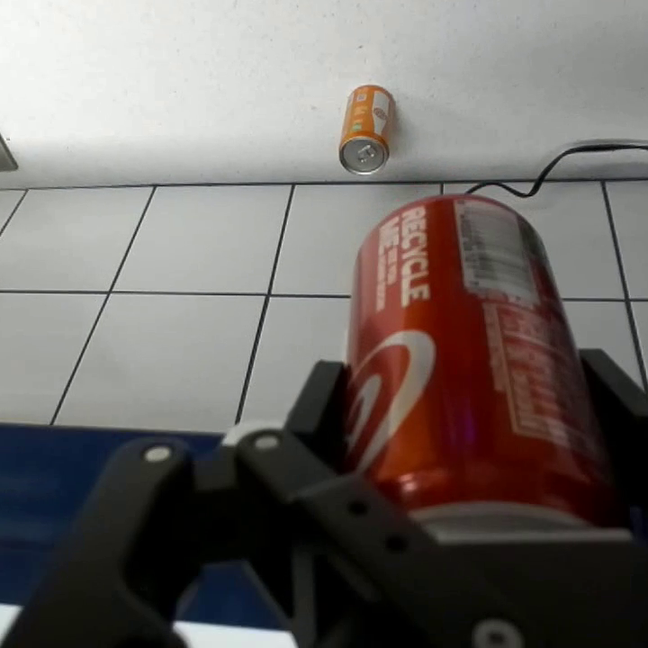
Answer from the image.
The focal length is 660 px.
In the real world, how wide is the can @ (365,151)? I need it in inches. I'd say 2.0 in.
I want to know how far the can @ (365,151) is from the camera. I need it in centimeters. 73.6 cm or so.
